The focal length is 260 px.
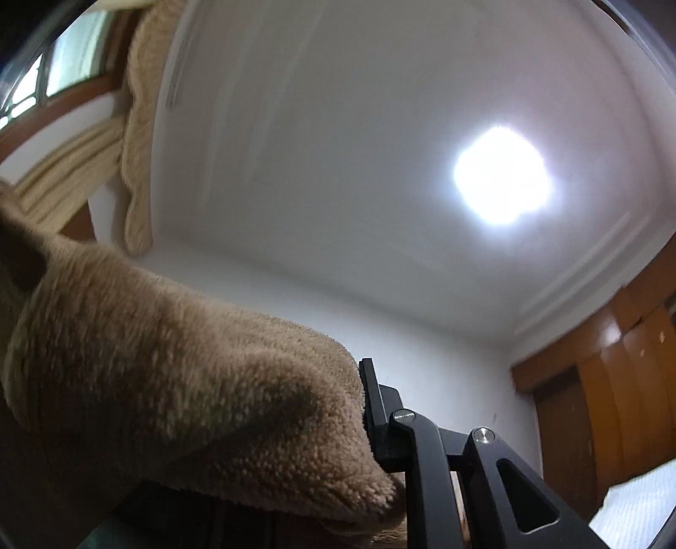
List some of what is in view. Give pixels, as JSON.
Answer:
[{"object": "brown fleece garment", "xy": [178, 389]}]

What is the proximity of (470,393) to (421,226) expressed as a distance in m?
1.99

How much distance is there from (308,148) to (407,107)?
737 mm

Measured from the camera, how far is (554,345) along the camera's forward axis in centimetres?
272.2

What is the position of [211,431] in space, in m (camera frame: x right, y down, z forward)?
(-0.029, 0.031, 0.048)

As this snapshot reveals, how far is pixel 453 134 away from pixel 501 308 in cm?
216.7

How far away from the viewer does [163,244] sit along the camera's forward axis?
6.500ft

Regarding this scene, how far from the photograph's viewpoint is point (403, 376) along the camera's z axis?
7.635 ft

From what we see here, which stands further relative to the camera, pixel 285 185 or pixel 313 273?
pixel 313 273

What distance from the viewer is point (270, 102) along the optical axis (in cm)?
129.5

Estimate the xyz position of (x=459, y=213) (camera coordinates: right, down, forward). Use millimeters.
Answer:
(992, -694, 1898)

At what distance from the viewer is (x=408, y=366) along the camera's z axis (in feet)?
7.96

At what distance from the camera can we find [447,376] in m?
2.59

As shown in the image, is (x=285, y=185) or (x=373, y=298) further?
(x=373, y=298)

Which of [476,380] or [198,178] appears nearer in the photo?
[198,178]

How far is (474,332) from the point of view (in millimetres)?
3074

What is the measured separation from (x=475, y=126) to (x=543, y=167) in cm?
76.1

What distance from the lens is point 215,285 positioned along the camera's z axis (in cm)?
202.8
